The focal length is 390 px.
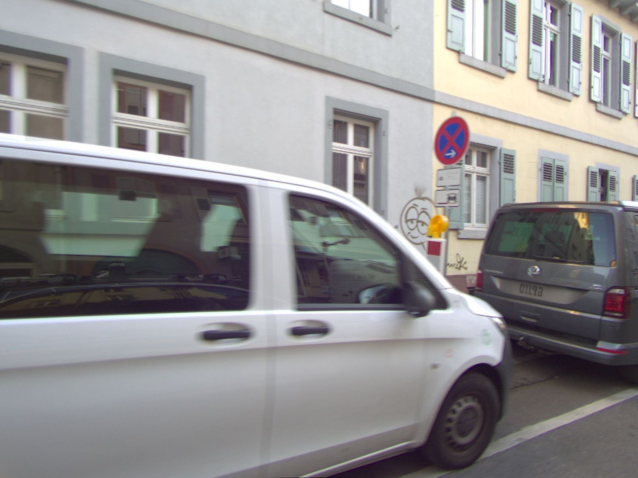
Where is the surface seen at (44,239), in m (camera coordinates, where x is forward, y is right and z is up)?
(1.39, -0.98, 0.00)

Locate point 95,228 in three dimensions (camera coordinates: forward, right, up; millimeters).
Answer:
(1480, -844, 36)

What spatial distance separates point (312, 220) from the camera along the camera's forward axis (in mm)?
1951

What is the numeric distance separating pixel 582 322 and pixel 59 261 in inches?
183

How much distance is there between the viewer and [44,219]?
1.40 meters

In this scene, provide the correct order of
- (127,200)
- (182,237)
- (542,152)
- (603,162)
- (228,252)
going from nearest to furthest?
(127,200) < (182,237) < (228,252) < (542,152) < (603,162)

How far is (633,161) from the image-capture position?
1212 cm

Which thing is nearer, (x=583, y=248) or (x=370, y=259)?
(x=370, y=259)

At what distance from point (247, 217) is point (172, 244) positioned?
0.38 meters

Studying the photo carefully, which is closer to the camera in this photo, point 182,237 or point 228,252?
point 182,237

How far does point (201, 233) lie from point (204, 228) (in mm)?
49

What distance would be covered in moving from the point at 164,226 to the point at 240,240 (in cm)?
35

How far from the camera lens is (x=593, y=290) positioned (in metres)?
4.06

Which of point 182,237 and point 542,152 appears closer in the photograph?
point 182,237

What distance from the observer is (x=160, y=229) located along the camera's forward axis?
167 centimetres

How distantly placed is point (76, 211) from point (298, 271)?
969 mm

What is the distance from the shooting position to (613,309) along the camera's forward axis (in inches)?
157

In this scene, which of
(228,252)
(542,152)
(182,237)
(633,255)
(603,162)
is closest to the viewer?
(182,237)

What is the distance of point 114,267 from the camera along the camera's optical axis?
154 centimetres

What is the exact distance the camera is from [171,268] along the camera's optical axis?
1.62 meters

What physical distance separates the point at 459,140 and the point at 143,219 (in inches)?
162

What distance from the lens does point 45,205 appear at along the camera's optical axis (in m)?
1.41

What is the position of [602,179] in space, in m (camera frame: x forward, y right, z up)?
(11.59, 8.32, 1.67)
